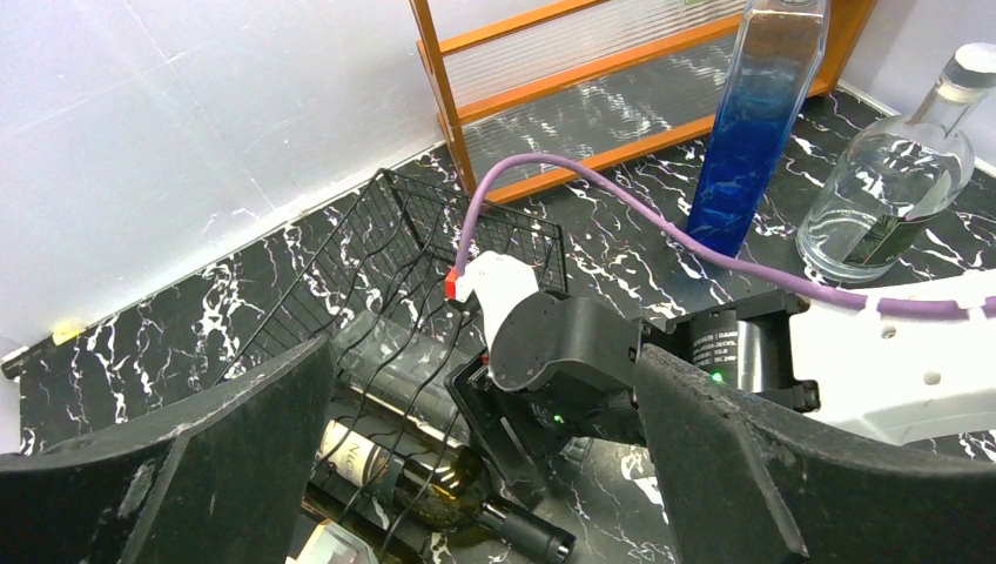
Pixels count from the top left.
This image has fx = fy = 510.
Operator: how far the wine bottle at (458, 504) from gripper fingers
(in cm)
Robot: approximately 30.2 cm
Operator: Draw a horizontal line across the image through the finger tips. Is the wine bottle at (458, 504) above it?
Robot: no
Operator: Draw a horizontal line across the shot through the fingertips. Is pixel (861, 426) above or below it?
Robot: below
